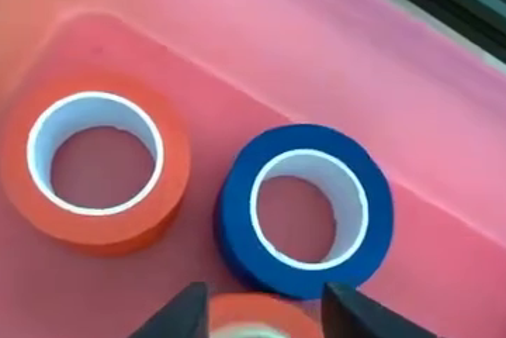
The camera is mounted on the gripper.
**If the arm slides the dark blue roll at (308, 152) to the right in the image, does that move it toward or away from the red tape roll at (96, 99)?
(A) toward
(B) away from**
B

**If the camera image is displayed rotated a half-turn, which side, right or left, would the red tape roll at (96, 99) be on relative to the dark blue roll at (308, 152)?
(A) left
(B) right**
B

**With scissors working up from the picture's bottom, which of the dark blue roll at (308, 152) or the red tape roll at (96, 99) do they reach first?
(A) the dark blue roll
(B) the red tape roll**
A

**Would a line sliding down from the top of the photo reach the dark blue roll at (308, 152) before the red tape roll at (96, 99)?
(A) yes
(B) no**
B

